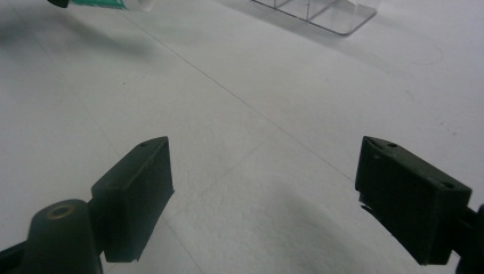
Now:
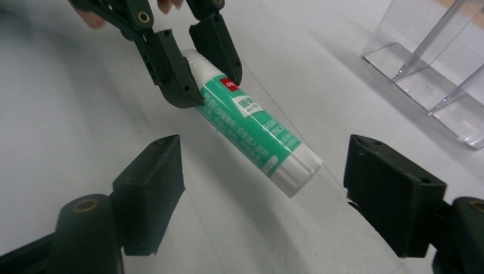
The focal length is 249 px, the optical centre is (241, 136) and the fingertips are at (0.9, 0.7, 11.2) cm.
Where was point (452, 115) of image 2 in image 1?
[328, 18]
